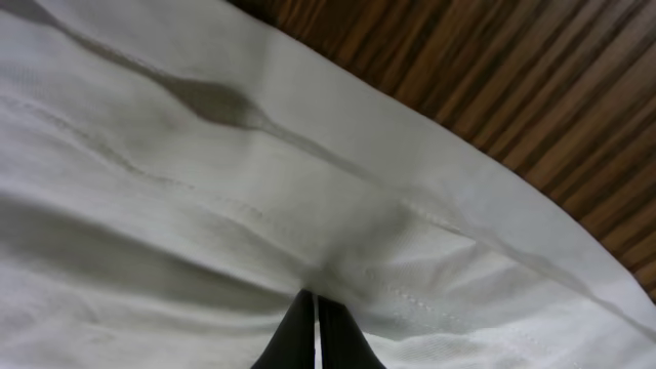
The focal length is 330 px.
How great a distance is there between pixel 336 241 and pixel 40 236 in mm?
86

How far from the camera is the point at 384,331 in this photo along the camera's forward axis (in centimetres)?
9.7

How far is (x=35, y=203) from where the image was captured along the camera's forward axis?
88 millimetres

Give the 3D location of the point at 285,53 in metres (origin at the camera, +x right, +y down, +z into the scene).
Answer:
(-0.008, -0.025, 0.063)

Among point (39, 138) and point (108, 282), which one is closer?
point (39, 138)

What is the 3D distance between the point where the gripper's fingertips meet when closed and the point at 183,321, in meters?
0.05

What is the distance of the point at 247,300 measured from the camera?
98 millimetres

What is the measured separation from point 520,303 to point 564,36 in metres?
0.07

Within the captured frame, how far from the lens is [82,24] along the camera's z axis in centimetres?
6.4

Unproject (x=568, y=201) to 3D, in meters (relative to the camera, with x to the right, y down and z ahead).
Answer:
(0.053, 0.004, 0.072)

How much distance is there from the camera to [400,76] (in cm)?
6.3

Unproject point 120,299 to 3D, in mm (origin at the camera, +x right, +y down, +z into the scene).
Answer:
(-65, 37, 105)

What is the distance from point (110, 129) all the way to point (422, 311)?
0.09 metres

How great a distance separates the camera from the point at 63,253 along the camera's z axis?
0.10 m

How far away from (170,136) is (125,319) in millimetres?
73

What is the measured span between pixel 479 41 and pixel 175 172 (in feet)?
0.23

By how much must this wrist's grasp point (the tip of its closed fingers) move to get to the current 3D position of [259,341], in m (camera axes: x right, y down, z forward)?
(-0.021, 0.017, 0.013)

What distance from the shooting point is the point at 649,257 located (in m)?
0.08

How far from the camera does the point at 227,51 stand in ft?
0.21

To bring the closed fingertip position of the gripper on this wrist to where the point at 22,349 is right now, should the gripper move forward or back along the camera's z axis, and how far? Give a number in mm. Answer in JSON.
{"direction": "forward", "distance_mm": 30}

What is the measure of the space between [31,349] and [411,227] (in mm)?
148

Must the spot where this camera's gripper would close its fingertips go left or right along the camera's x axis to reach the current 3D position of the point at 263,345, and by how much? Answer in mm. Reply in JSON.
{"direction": "left", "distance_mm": 20}

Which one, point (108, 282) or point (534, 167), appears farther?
point (108, 282)

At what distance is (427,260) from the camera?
85 millimetres

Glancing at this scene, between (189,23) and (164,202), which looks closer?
(189,23)
